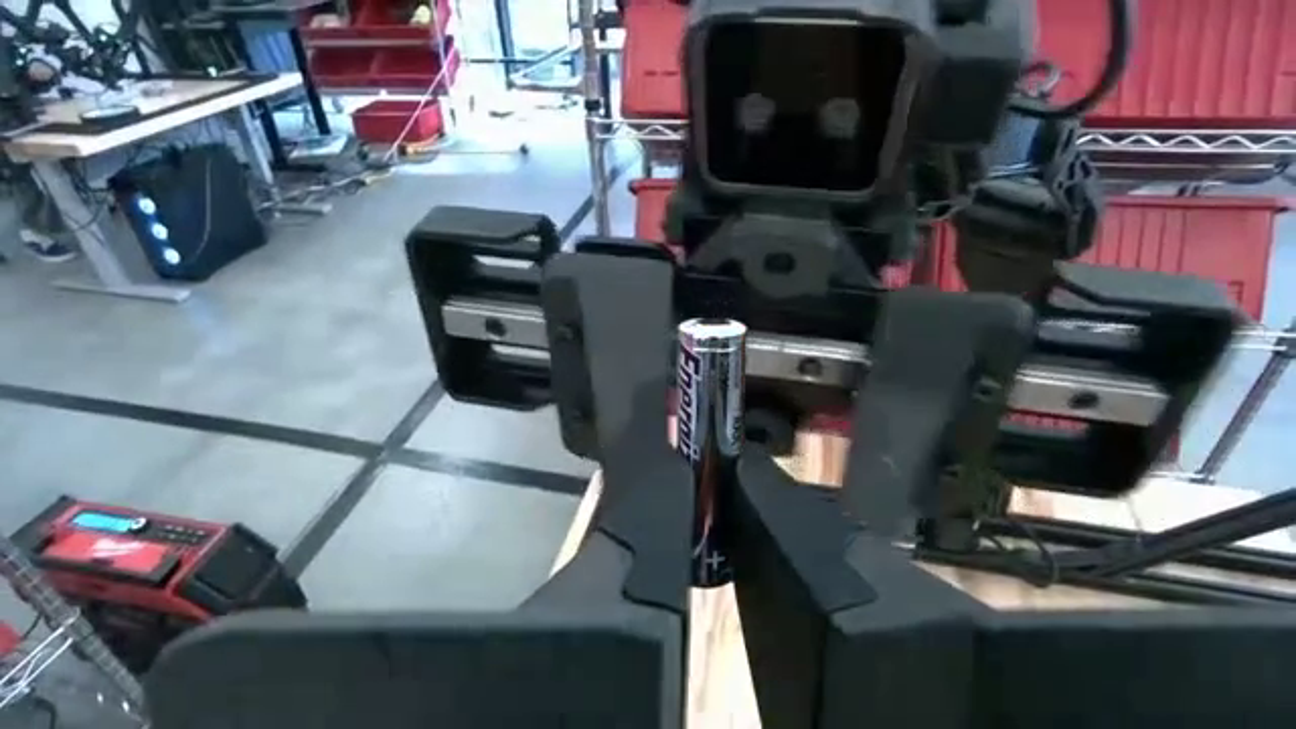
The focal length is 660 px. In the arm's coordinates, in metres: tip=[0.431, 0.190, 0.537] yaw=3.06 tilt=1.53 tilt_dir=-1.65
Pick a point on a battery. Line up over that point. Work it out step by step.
Battery: at (709, 353)
Spot straight below the gripper: (713, 485)
Offset right in the image ≈ 0.001 m
Offset up in the image ≈ 0.003 m
Image right, in the arm's axes = (cos(yaw), sin(yaw)) = (cos(3.06), sin(3.06)) = (-0.997, 0.082)
Image up, in the arm's axes = (-sin(yaw), cos(yaw)) = (-0.082, -0.997)
Move = offset right × image right + offset up × image up = 0.001 × (-0.997, 0.082) + 0.003 × (-0.082, -0.997) = (-0.001, -0.003) m
New position = tip + move = (0.431, 0.190) + (-0.001, -0.003) = (0.430, 0.187) m
Length of the move = √((-0.001)² + (-0.003)²) = 0.003 m
Lined up to begin with (within 0.02 m)? 0.003 < 0.02, so yes
